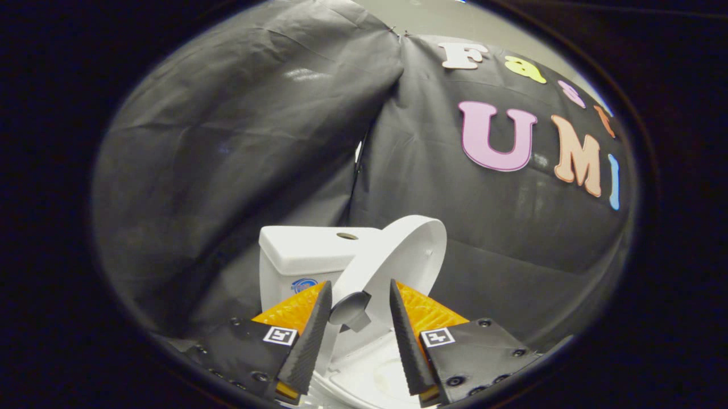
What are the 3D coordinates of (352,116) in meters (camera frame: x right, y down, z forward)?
(-0.049, -0.356, 0.527)

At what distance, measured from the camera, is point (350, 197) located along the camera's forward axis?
66.3cm

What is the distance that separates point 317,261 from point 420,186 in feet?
1.59

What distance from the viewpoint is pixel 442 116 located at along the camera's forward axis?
573 millimetres

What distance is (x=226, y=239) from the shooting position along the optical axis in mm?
349

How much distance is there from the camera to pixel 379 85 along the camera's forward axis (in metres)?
0.53

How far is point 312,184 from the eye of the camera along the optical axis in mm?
531

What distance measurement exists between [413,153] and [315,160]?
337 mm

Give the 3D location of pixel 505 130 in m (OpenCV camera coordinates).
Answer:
(0.490, -0.336, 0.466)

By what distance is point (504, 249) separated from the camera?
1.607 feet

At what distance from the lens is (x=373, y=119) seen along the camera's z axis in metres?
0.64

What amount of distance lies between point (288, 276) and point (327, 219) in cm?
39.0

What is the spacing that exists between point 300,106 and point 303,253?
42.1 centimetres

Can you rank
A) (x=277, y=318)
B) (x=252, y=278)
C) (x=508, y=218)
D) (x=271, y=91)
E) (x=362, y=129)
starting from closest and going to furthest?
(x=277, y=318), (x=271, y=91), (x=252, y=278), (x=508, y=218), (x=362, y=129)

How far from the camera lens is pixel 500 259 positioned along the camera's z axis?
1.622 ft

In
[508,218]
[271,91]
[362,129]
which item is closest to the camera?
[271,91]

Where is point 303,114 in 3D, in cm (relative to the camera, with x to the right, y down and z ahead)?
(-16.8, -29.1, 40.0)

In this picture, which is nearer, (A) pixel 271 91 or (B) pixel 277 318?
(B) pixel 277 318

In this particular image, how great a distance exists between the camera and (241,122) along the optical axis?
0.991 feet

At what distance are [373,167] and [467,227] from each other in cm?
40.7

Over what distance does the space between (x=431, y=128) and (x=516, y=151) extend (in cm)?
32.9

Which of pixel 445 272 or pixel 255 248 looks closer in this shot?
pixel 255 248
